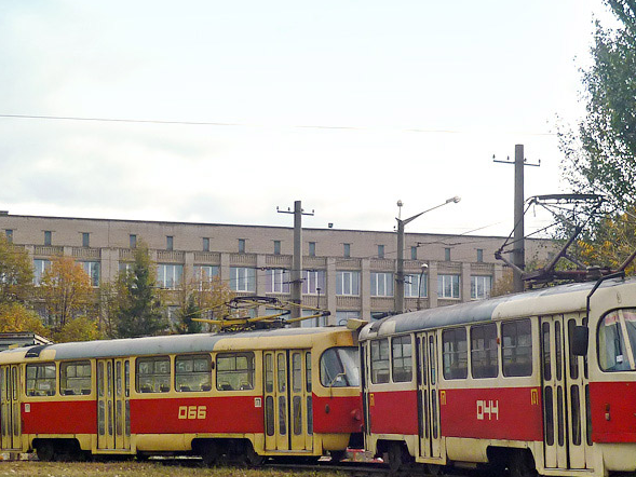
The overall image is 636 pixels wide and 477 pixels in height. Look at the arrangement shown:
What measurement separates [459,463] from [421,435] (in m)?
1.12

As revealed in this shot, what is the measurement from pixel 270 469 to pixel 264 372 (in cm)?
208

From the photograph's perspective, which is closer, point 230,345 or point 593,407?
point 593,407

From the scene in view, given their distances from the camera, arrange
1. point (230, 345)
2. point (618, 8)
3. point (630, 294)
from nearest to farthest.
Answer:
point (630, 294), point (618, 8), point (230, 345)

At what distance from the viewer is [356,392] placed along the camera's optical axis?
80.9 ft

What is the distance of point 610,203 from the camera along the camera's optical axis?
87.6 ft

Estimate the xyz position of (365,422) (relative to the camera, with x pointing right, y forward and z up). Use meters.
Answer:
(0.88, 23.89, -3.42)

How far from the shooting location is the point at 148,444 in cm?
2774

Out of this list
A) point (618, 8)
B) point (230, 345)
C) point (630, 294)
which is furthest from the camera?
point (230, 345)

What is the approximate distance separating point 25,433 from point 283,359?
850 cm

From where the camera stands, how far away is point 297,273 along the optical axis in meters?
42.2

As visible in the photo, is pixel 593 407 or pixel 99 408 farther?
pixel 99 408

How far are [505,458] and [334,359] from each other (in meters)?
5.76

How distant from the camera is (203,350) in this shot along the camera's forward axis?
2661cm

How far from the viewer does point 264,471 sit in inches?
950

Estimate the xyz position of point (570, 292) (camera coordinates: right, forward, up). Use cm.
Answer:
(338, 1704, -73)

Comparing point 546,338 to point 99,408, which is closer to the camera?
point 546,338

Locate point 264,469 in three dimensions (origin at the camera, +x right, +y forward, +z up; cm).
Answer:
(-103, 2466, -443)

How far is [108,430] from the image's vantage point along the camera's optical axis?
2876cm

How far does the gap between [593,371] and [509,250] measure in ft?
41.9

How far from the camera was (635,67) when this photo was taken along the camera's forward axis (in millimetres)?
21968

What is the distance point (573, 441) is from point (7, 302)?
194ft

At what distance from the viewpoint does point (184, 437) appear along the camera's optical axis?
27.0 metres
